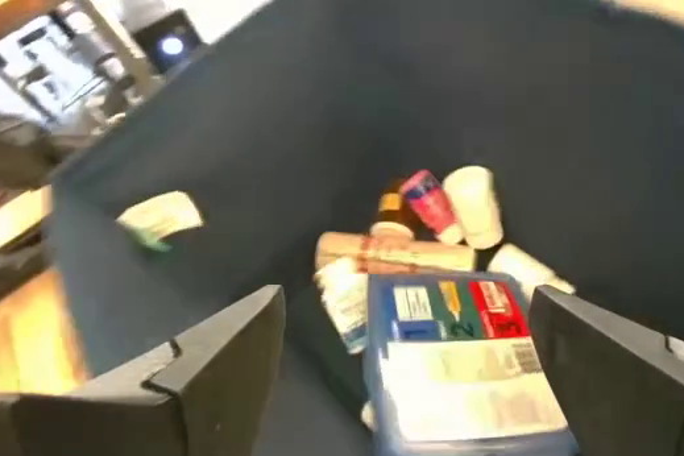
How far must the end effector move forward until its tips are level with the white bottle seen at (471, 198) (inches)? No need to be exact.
10 inches ahead.
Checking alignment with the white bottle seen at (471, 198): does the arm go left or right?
Right, as far as I can tell.
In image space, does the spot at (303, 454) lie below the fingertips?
Yes.
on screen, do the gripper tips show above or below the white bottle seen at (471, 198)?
In the 2D image, the gripper tips are below the white bottle seen at (471, 198).
